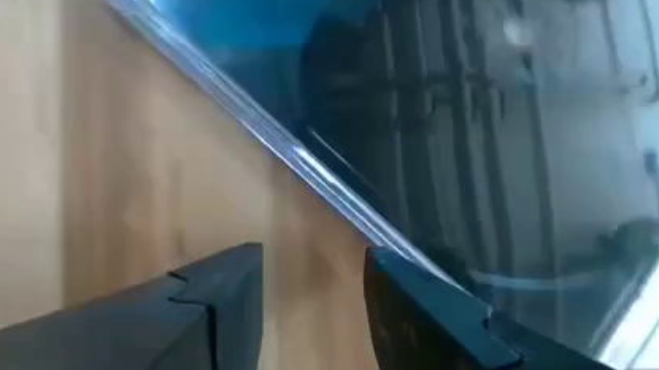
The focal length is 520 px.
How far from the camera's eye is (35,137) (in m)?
0.096

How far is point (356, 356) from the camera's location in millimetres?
110

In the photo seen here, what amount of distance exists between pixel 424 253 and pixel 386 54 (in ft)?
0.146

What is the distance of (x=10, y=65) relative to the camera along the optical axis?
0.096m

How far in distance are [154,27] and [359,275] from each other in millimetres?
68

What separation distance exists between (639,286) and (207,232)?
0.102 m

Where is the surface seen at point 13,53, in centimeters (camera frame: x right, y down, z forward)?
(-6.4, -2.7, 9.6)

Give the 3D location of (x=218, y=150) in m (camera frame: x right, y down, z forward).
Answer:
(-0.023, -0.007, 0.105)

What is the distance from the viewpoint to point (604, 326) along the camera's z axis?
127 millimetres

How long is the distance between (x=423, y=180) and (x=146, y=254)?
0.200 ft

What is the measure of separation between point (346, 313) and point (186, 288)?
4.2 centimetres

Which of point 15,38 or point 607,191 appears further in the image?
point 607,191

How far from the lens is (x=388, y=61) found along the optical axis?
0.116 meters

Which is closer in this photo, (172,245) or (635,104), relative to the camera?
(172,245)

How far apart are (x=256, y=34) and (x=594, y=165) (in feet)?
0.279

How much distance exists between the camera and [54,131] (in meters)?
0.097

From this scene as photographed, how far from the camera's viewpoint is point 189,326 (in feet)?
0.202

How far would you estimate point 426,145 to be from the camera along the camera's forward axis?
0.117m

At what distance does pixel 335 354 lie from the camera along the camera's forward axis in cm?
10.9

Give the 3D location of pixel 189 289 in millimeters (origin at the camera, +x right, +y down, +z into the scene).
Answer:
(-22, 17, 80)
